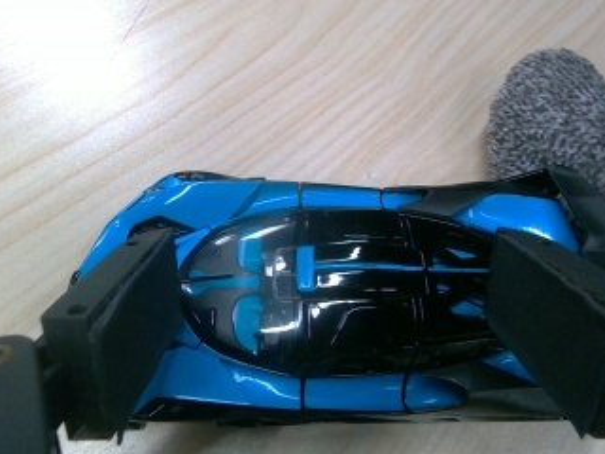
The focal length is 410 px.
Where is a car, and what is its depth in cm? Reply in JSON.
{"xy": [335, 331], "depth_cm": 9.4}
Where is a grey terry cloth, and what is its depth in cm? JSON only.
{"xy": [562, 122], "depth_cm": 13.5}
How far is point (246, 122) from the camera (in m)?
0.162
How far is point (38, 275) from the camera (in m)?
0.127
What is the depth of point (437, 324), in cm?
9.7
